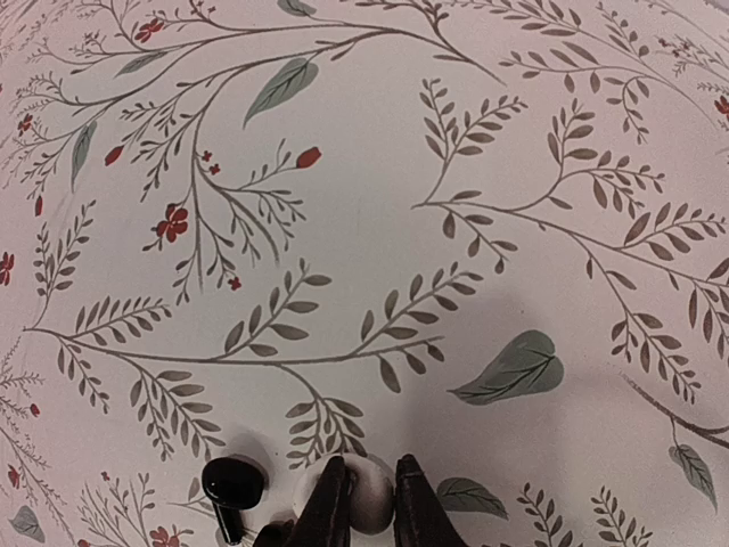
Query: I'd like to know which is nearer the camera: pixel column 460, row 80 or the white earbud at column 371, row 501.
Result: The white earbud at column 371, row 501 is in front.
Query: Is distance camera to the black earbud at column 231, row 484 smaller than 8.7 inches? True or false?
Result: true
Query: From where this photo was taken, how far away is pixel column 533, row 274?
Result: It's roughly 4.1 inches from the lens.
Query: how far away is pixel column 387, row 381 from the camera in this shot
Result: It's roughly 4.1 inches from the lens.
